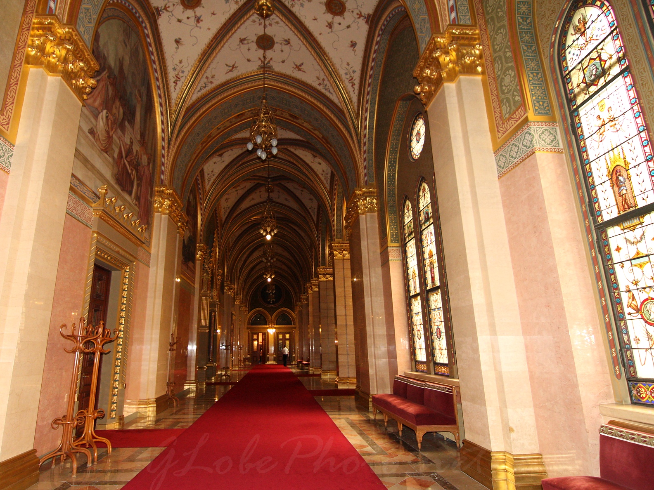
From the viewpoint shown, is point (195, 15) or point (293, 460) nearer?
point (293, 460)

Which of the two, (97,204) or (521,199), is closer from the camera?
(521,199)

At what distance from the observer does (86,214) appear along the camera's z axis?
5879 mm

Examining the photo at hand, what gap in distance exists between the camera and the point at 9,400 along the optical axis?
3.67 metres

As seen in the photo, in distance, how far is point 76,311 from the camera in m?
5.37

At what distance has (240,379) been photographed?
59.6 ft

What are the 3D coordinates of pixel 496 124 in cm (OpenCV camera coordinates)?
(192, -136, 447)

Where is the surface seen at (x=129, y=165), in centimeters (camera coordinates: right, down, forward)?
(-387, -157, 771)

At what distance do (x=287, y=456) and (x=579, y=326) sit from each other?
363 centimetres

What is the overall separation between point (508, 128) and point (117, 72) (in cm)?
658

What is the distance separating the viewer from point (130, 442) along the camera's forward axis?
19.0 feet

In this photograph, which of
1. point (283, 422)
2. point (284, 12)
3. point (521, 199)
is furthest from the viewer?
point (284, 12)

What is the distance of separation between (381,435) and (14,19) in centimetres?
705

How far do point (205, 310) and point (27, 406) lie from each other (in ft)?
43.1

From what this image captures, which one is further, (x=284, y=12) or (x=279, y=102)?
(x=279, y=102)

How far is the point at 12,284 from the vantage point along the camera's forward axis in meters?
3.86

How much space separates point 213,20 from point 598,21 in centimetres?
766

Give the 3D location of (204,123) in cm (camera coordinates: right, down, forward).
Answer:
(-340, -336, 1091)

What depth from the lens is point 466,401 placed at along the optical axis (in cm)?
425

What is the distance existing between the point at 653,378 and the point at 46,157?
19.7 feet

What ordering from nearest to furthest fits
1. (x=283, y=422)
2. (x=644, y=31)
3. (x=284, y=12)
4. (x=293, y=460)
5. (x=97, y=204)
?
1. (x=644, y=31)
2. (x=293, y=460)
3. (x=97, y=204)
4. (x=283, y=422)
5. (x=284, y=12)

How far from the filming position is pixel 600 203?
11.5ft

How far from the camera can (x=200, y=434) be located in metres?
6.27
